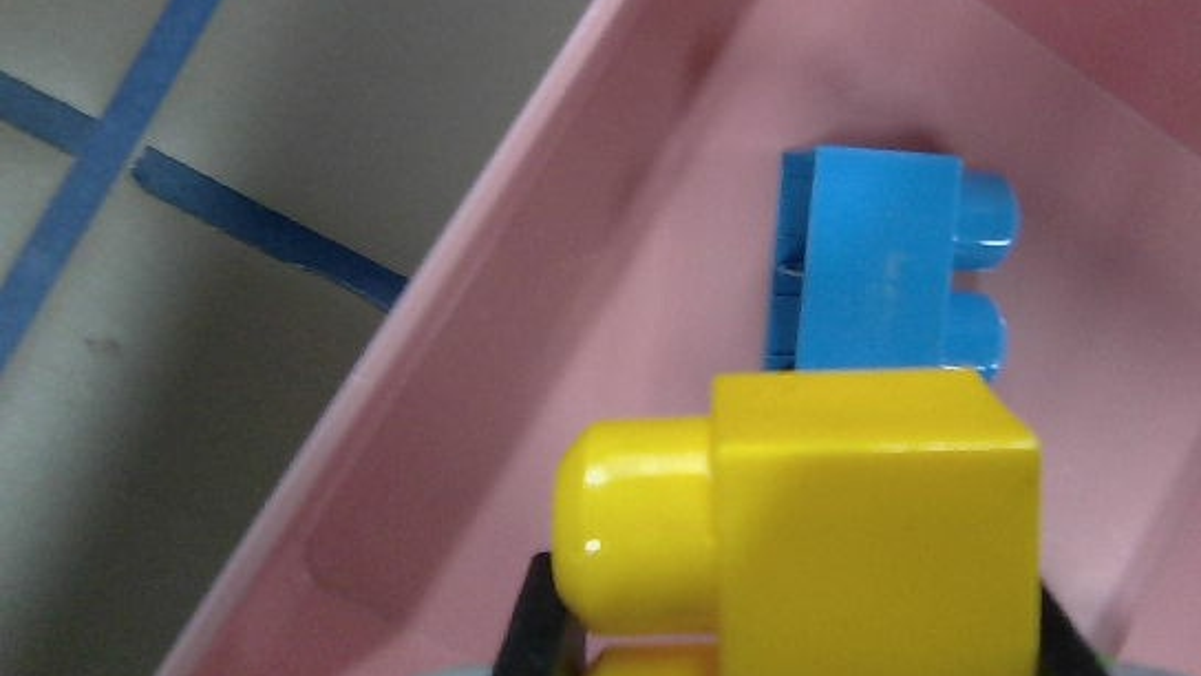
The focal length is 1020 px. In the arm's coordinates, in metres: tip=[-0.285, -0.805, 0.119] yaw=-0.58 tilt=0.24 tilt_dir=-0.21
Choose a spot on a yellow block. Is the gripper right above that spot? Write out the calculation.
Yellow block: pixel (851, 568)
Spot straight below the gripper: (791, 594)
Gap right in the picture ≈ -0.005 m, ignoring height (the point only appears right of the landing spot because of the viewpoint)
Gap up in the picture ≈ 0.020 m
Picture right, in the arm's axes = (cos(yaw), sin(yaw)) = (cos(-0.58), sin(-0.58)) = (0.836, -0.548)
Picture up, in the arm's axes = (-sin(yaw), cos(yaw)) = (0.548, 0.836)
Move = gap right × picture right + gap up × picture up = -0.005 × (0.836, -0.548) + 0.020 × (0.548, 0.836) = (0.007, 0.019) m
New position = tip + move = (-0.285, -0.805) + (0.007, 0.019) = (-0.278, -0.786) m
Distance to move = √(0.007² + 0.019²) = 0.02025 m
Lined up (within 0.02 m)? 0.02025 ≥ 0.02, so no
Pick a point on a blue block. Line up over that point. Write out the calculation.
Blue block: pixel (884, 255)
Spot straight below the gripper: (791, 594)
Gap right in the picture ≈ 0.049 m
Gap up in the picture ≈ 0.049 m
Picture right, in the arm's axes = (cos(yaw), sin(yaw)) = (cos(-0.58), sin(-0.58)) = (0.836, -0.548)
Picture up, in the arm's axes = (-sin(yaw), cos(yaw)) = (0.548, 0.836)
Move = gap right × picture right + gap up × picture up = 0.049 × (0.836, -0.548) + 0.049 × (0.548, 0.836) = (0.068, 0.014) m
New position = tip + move = (-0.285, -0.805) + (0.068, 0.014) = (-0.217, -0.791) m
Distance to move = √(0.068² + 0.014²) = 0.069 m
Already lined up (within 0.02 m)? 0.069 ≥ 0.02, so no
